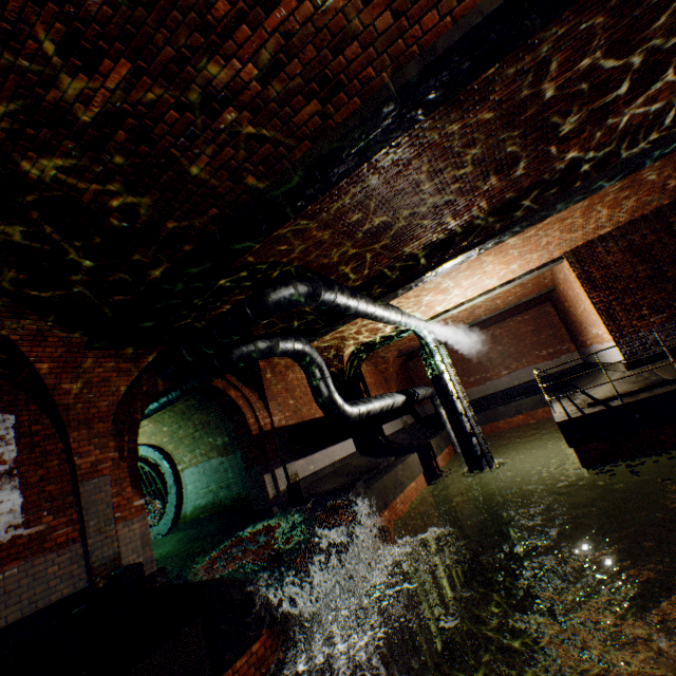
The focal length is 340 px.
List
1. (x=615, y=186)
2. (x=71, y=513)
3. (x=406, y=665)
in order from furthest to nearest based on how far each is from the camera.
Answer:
1. (x=615, y=186)
2. (x=406, y=665)
3. (x=71, y=513)

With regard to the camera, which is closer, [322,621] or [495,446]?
[322,621]

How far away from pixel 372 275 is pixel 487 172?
3005mm

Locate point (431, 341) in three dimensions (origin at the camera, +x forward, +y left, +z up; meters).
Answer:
(12.71, -3.52, -0.14)

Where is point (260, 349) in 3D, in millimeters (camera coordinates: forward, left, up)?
(7527, 1729, -247)

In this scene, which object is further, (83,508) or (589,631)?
(589,631)

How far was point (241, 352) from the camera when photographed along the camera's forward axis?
7449 millimetres

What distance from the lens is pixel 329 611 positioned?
5.93 metres

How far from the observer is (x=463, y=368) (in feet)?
70.7

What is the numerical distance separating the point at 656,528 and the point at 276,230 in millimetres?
10387

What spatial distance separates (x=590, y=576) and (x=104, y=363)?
14137 mm

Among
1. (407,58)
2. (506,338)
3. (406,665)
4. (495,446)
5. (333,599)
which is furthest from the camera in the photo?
(506,338)

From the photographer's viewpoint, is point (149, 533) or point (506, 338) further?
point (506, 338)

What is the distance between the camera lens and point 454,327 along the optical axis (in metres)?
17.1

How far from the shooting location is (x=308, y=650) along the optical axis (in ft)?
18.9

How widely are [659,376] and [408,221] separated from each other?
26.7ft

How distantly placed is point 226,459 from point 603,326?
40.8 feet

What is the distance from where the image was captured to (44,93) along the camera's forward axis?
2648mm

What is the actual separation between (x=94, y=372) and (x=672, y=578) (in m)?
12.7

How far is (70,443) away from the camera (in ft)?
18.9

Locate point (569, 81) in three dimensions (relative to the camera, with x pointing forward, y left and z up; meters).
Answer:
(4.40, -3.02, 3.33)

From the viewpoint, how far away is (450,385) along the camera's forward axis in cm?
1229

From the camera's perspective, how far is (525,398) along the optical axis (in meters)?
17.7
